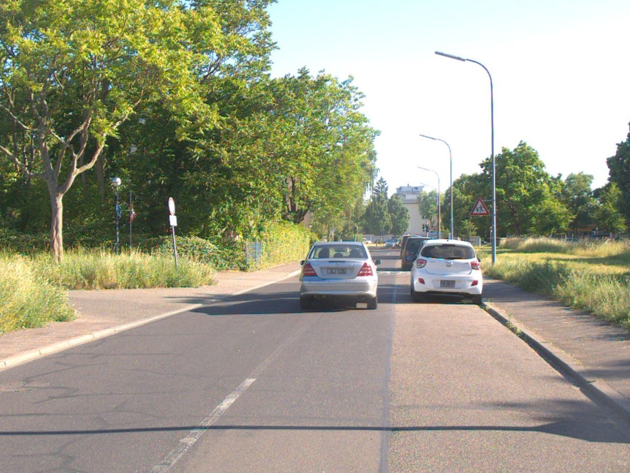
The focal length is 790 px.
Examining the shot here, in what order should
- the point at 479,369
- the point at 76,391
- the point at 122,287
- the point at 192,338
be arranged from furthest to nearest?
the point at 122,287 → the point at 192,338 → the point at 479,369 → the point at 76,391

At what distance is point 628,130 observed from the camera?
68.5 metres

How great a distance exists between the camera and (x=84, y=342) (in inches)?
492

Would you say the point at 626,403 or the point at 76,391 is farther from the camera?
the point at 76,391

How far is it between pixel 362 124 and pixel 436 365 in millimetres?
50908

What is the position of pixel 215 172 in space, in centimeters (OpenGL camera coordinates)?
(-456, 278, -3598)

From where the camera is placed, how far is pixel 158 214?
36891mm

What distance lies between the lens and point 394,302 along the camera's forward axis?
65.8 feet

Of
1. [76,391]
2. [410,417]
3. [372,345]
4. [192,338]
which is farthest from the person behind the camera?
[192,338]

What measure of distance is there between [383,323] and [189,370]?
5933 millimetres

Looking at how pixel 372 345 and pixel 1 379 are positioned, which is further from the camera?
pixel 372 345

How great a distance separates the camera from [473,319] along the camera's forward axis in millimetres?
15755

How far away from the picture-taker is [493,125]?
110 ft

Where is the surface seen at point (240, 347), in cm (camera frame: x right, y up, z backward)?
(-109, -155, -1160)

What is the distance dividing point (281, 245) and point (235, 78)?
43.4 ft

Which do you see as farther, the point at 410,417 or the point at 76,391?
the point at 76,391

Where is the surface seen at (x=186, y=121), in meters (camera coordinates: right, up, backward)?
(-4.91, 4.21, -30.12)

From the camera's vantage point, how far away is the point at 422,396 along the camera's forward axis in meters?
7.86

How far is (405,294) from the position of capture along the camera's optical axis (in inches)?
906

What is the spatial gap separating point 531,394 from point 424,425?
6.23 feet

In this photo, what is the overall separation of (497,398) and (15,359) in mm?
6561

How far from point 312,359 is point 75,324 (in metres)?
7.03

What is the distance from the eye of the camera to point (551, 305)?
18.1m
